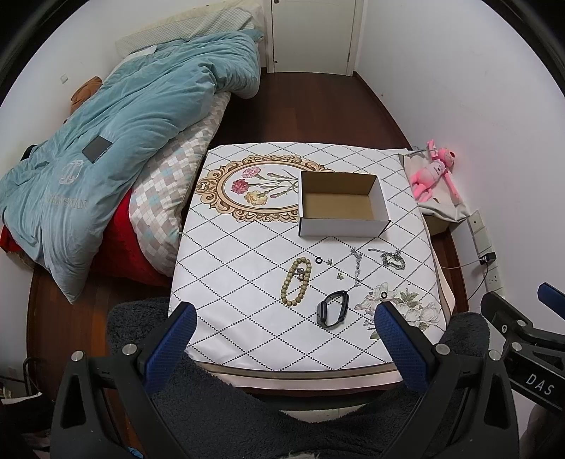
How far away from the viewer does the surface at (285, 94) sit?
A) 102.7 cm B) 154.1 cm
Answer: B
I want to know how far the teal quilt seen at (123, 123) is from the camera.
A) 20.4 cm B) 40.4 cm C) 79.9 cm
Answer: B
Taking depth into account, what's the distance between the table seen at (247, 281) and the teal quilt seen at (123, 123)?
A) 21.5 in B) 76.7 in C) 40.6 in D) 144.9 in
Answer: A
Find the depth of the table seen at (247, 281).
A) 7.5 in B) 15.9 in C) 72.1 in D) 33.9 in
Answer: B
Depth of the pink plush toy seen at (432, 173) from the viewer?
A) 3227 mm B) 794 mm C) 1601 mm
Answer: B
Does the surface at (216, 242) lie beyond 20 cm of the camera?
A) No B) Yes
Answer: B
